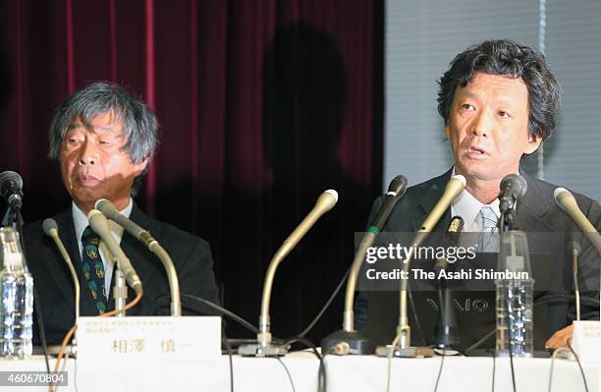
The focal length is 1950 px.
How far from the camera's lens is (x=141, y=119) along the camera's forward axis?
6637 millimetres

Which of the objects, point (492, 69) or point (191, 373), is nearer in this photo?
point (191, 373)

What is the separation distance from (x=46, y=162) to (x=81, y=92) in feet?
3.45

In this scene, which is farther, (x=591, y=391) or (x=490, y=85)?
(x=490, y=85)

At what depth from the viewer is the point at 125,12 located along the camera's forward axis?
25.2 ft

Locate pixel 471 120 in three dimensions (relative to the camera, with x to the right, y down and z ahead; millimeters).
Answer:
(534, -235, 6062)

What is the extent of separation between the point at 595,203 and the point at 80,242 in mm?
1636

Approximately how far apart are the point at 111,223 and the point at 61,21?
1.80 meters

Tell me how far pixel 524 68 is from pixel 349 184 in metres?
1.87

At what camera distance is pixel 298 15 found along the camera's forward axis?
25.7ft

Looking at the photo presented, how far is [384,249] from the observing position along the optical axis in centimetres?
561

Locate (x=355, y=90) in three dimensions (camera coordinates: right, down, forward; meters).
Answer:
(0.22, -0.42, 7.86)

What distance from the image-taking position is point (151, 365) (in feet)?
12.2

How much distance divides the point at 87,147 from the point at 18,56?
49.4 inches

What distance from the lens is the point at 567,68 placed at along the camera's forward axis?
754cm

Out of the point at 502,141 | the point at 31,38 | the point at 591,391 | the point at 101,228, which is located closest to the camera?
the point at 591,391

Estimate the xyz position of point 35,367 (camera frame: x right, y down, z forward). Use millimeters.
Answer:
(-511, 332, 3762)

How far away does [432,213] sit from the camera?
13.8 feet

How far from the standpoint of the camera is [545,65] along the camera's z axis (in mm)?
6133

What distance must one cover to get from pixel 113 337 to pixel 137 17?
4001 millimetres

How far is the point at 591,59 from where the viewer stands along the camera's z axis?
24.7 ft

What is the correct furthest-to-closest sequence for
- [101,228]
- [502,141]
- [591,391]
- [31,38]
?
[31,38] > [502,141] > [101,228] > [591,391]
